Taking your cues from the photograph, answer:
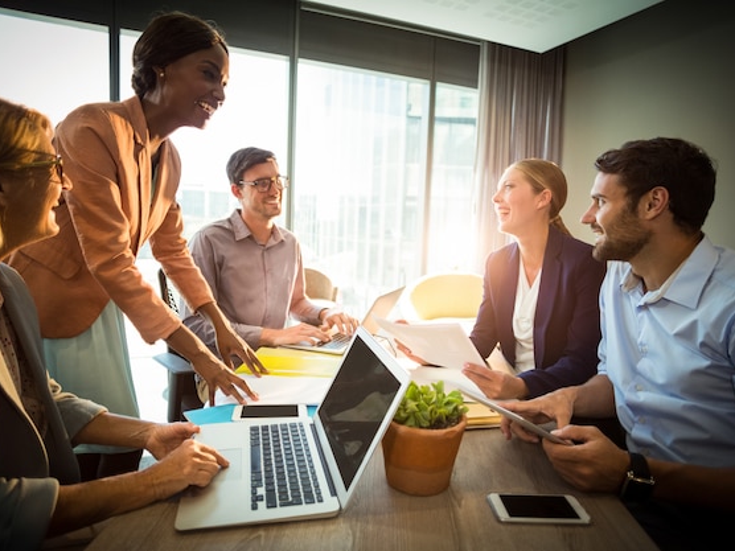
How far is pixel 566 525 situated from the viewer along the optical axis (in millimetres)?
821

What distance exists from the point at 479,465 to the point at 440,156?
4.41 metres

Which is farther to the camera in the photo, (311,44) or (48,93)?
(311,44)

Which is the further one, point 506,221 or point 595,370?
point 506,221

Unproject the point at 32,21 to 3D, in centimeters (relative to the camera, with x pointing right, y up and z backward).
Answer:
(-239, 181, -333)

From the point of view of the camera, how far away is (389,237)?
16.3 feet

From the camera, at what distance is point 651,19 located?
4.22 metres

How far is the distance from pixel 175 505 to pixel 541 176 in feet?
6.04

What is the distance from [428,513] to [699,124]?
432 cm

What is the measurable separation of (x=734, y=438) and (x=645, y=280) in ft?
1.51

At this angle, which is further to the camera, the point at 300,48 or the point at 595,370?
the point at 300,48

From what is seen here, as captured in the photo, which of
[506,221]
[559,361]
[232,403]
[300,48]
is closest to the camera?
[232,403]

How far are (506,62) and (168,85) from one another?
4336 mm

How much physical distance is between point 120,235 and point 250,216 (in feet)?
3.25

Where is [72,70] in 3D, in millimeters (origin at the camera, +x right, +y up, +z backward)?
(-2164, 1501, -3423)

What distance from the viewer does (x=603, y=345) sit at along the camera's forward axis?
5.14 feet

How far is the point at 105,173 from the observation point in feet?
4.51

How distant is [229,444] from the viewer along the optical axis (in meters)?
1.02

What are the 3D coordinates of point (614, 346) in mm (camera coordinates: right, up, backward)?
(737, -214, -1445)

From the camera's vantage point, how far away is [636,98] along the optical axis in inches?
174

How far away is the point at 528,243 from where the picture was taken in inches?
80.8

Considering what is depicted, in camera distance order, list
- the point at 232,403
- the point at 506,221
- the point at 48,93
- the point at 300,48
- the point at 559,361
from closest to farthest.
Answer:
the point at 232,403, the point at 559,361, the point at 506,221, the point at 48,93, the point at 300,48

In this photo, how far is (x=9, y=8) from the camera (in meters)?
3.15
